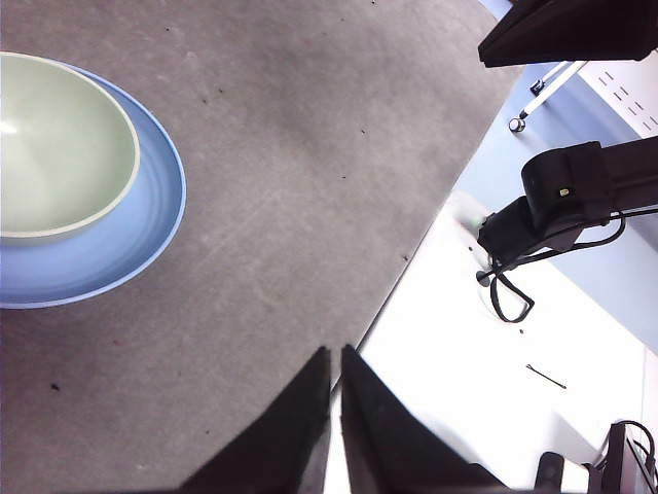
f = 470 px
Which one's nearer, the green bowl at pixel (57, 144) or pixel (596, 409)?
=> The green bowl at pixel (57, 144) is in front.
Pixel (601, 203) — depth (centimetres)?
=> 43.2 centimetres.
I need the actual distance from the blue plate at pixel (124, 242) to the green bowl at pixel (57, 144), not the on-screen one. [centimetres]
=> About 9.0 centimetres.
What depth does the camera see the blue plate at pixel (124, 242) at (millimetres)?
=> 338 millimetres.
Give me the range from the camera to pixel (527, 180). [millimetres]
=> Looks like 477 millimetres.
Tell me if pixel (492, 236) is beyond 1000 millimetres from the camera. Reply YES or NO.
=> NO.
